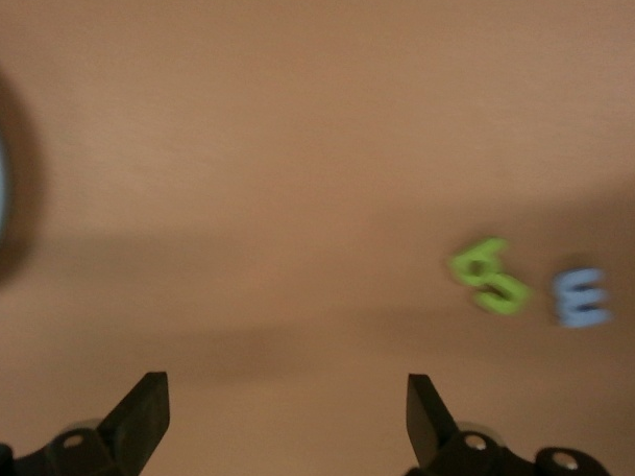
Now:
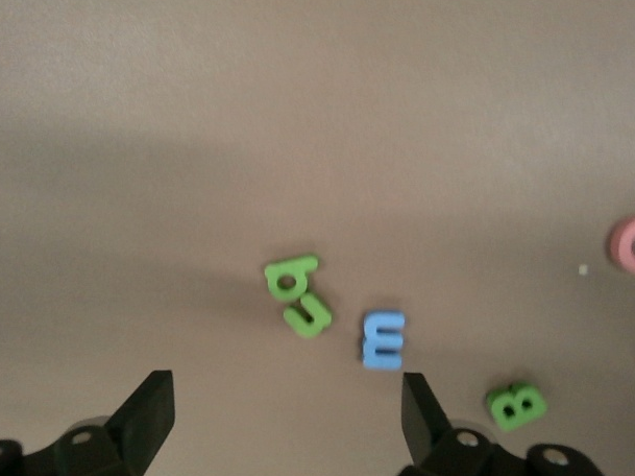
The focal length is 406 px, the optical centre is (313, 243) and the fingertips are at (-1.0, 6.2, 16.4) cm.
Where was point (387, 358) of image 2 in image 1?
[591, 314]
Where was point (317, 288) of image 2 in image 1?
[507, 265]
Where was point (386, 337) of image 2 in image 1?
[586, 294]
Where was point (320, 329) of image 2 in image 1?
[519, 303]
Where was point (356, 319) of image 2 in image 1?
[553, 285]
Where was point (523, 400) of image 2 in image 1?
out of view
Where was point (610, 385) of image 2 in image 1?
out of view
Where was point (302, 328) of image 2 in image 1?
[500, 306]
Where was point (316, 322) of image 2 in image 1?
[513, 297]
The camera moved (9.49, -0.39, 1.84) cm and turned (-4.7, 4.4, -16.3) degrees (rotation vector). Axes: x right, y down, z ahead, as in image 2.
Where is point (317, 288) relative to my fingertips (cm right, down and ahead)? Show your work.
Match in image 1: (507, 265)
Lens distortion: small
With the camera's turn undone = (507, 265) rotated by (4.7, -4.4, 16.3) degrees = (461, 279)
Disparity in x = 461 - 317 = 144 px
Pixels from centre = 461 - 313 = 148 px
Depth = (focal length * move right - pixels from centre * move ahead) / disparity = (406 * 9.49 - 148 * 1.84) / 144 = (3852.94 - 272.32) / 144 = 3580.62 / 144 = 24.9 cm
Right of the camera = (x - centre x) * depth / focal length = (317 - 313) * 24.9 / 406 = 0.2 cm
Down from the camera = (y - centre y) * depth / focal length = (288 - 243) * 24.9 / 406 = 2.8 cm
Offset = (right, down, depth) - fingertips = (0.2, 2.8, 24.9) - (-1.0, 6.2, 16.4) = (1.2, -3.4, 8.5) cm
Between the fingers? no
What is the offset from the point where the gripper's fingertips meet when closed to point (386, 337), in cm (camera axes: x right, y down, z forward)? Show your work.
Match in image 1: (586, 294)
Lens distortion: small
With the camera's turn undone = (586, 294) rotated by (4.7, -4.4, 16.3) degrees = (521, 325)
Disparity in x = 521 - 386 = 135 px
Pixels from centre = 521 - 313 = 208 px
Depth = (focal length * move right - pixels from centre * move ahead) / disparity = (406 * 9.49 - 208 * 1.84) / 135 = (3852.94 - 382.72) / 135 = 3470.22 / 135 = 25.7 cm
Right of the camera = (x - centre x) * depth / focal length = (386 - 313) * 25.7 / 406 = 4.6 cm
Down from the camera = (y - centre y) * depth / focal length = (337 - 243) * 25.7 / 406 = 6.0 cm
Offset = (right, down, depth) - fingertips = (4.6, 6.0, 25.7) - (-1.0, 6.2, 16.4) = (5.6, -0.2, 9.3) cm
Between the fingers? no
